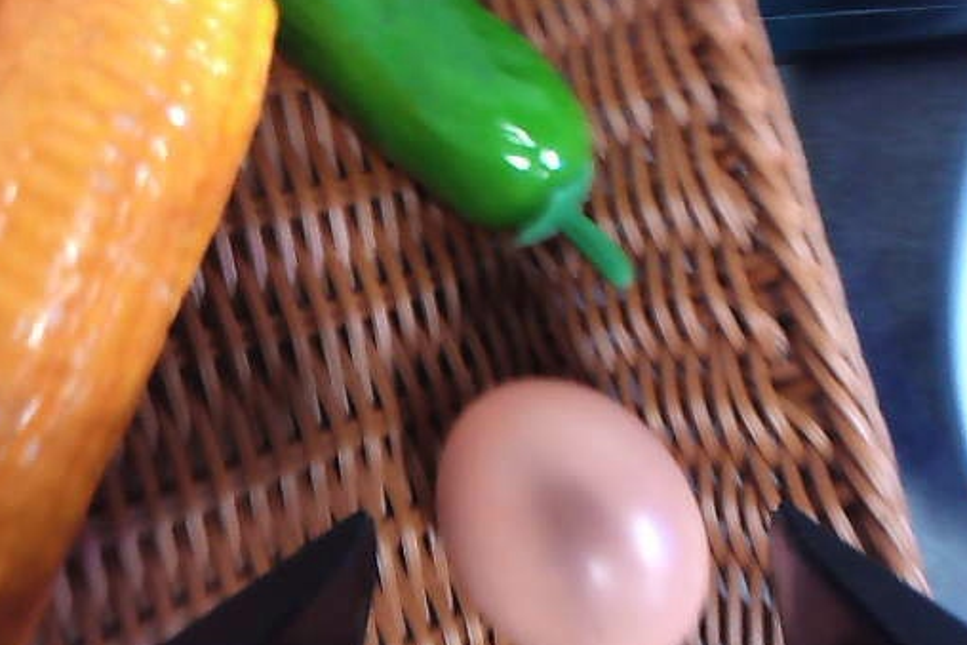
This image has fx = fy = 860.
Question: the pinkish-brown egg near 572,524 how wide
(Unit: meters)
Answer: 0.056 meters

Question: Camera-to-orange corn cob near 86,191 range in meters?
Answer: 0.105 meters

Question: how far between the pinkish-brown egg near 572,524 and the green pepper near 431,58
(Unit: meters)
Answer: 0.082 meters

